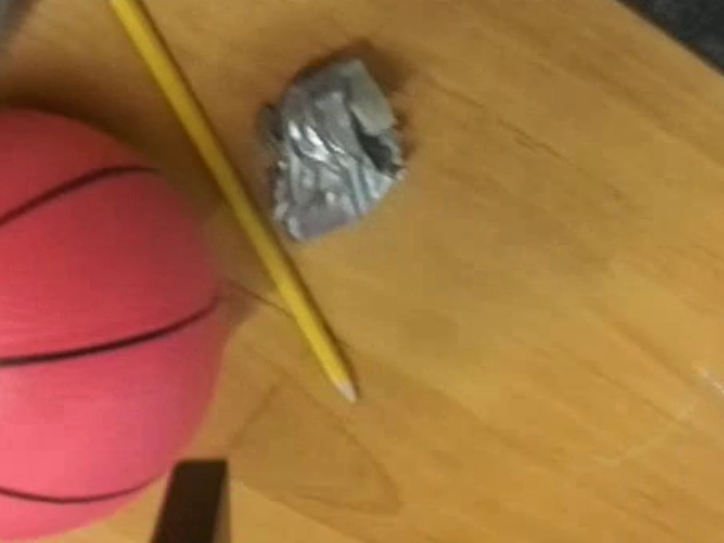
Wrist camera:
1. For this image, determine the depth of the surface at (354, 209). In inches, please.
About 14.2 in.
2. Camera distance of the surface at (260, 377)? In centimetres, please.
The camera is 41.9 cm from the surface at (260, 377).
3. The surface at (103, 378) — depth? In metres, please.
About 0.293 m from the camera.
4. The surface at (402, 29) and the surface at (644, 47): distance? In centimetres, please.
7.2 cm or so.
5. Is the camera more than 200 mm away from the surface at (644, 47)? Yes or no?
Yes.
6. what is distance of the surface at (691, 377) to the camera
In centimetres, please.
I'd say 42.2 cm.
